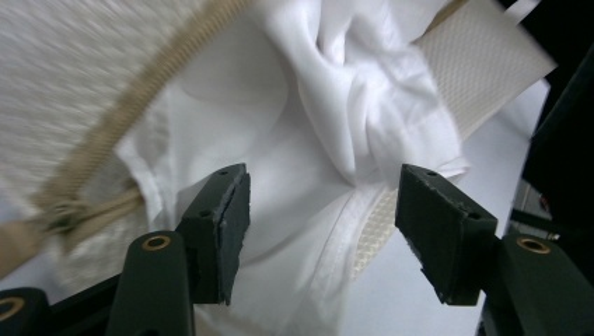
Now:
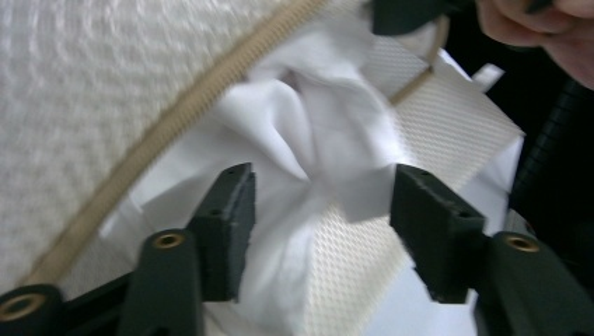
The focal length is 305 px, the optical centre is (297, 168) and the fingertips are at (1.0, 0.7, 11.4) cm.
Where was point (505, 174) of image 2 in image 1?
[528, 117]
